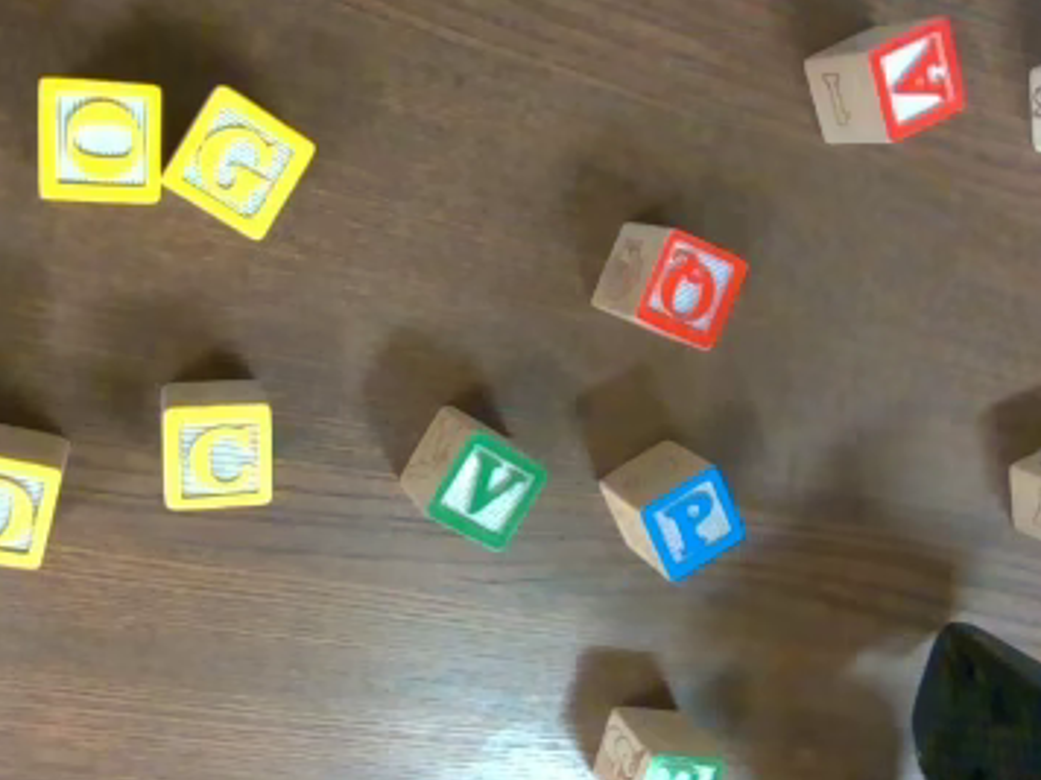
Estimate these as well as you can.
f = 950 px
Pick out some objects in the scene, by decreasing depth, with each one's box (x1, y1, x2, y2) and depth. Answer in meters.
- blue letter block: [643, 467, 746, 581]; 0.310 m
- red letter block: [804, 18, 965, 143]; 0.293 m
- red letter block: [594, 222, 749, 351]; 0.291 m
- yellow letter block: [161, 383, 272, 511]; 0.266 m
- yellow letter block: [164, 88, 316, 240]; 0.252 m
- yellow letter block: [38, 79, 161, 204]; 0.242 m

